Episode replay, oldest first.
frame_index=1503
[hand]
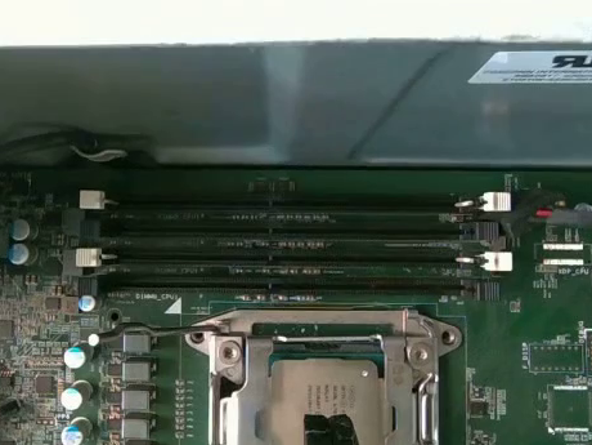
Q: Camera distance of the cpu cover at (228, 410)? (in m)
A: Depth: 0.180 m.
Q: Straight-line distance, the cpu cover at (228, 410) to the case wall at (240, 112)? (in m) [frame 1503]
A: About 0.105 m, straight-line.
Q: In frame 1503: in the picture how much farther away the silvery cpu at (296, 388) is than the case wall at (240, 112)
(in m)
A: The gap is 0.049 m.
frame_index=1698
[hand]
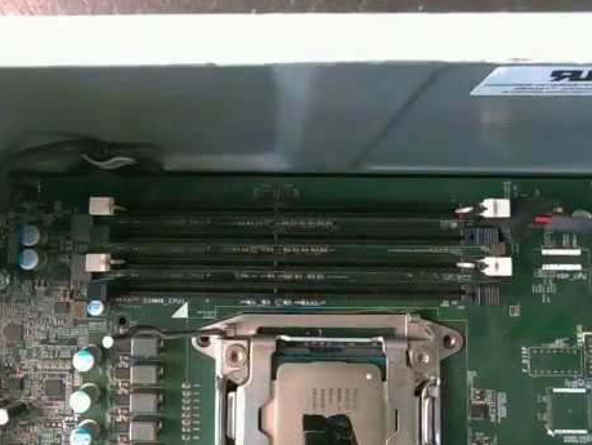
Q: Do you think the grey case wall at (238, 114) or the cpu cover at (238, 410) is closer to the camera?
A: Going with the grey case wall.
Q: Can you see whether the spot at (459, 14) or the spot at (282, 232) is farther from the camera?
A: The spot at (282, 232).
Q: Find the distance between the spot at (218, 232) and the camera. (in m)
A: 0.197 m from the camera.
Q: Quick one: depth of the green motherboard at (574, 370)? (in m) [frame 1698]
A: It's 0.202 m away.
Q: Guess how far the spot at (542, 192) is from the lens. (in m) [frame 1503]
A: 0.184 m from the camera.
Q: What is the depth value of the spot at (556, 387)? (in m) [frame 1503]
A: Looks like 0.198 m.
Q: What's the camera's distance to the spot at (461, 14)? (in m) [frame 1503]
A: The depth is 0.048 m.
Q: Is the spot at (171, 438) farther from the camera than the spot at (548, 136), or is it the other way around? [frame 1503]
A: That would be the spot at (171, 438).
